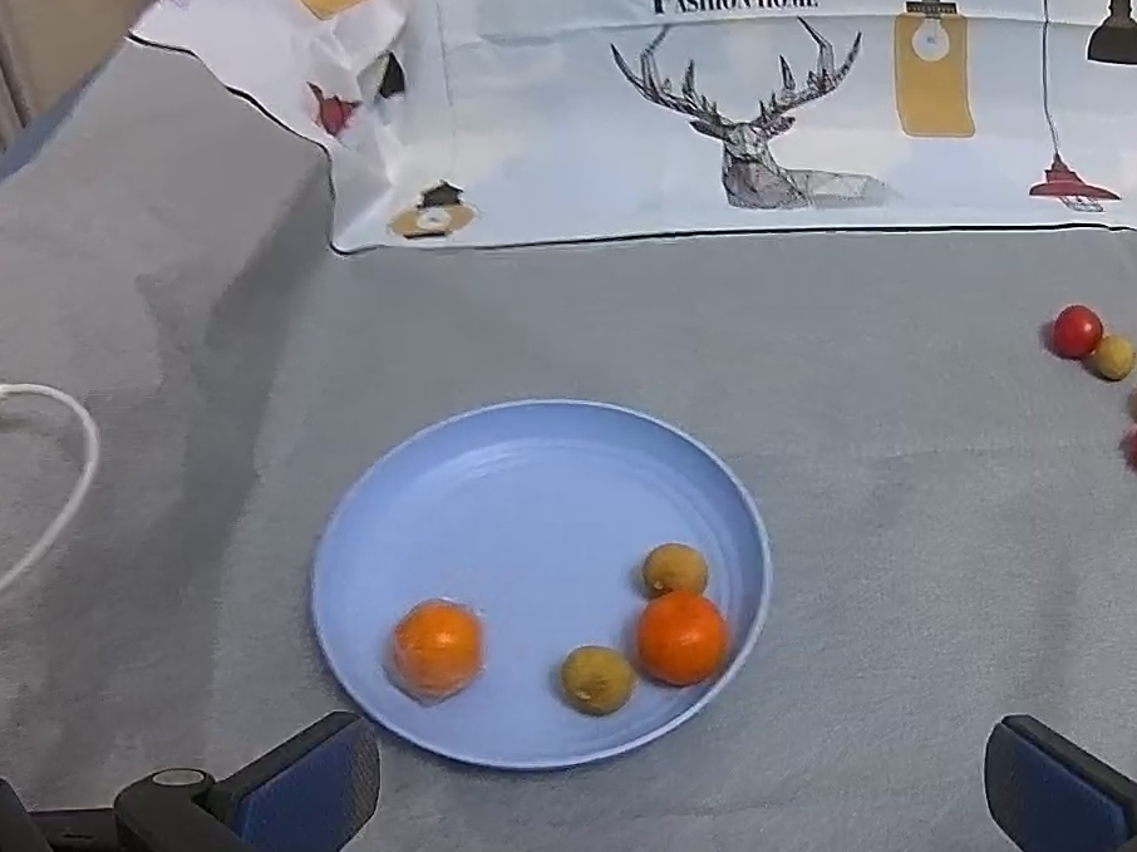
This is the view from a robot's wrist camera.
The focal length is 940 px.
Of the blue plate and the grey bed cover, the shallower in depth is the grey bed cover.
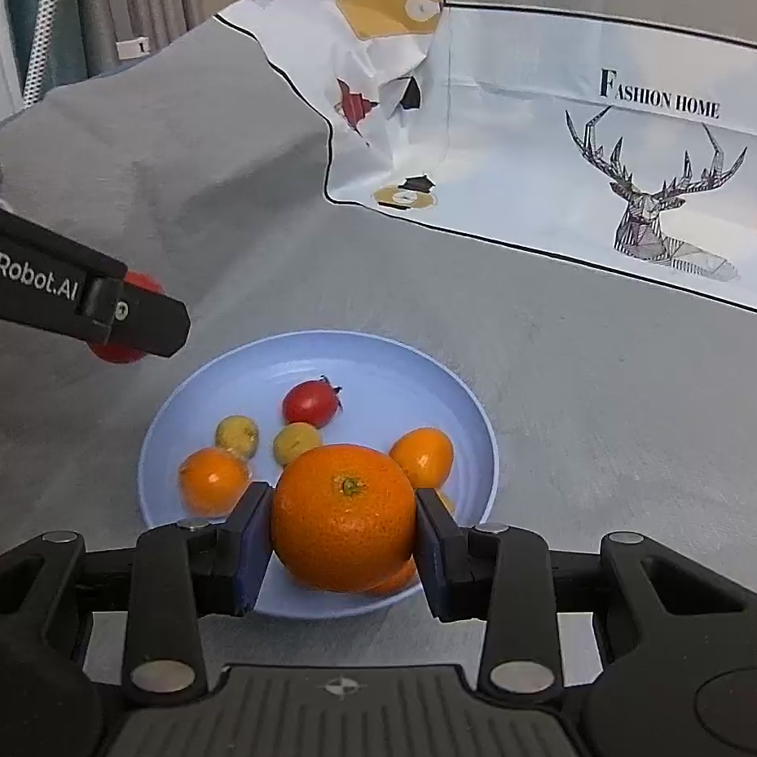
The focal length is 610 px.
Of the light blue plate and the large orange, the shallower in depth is the large orange.
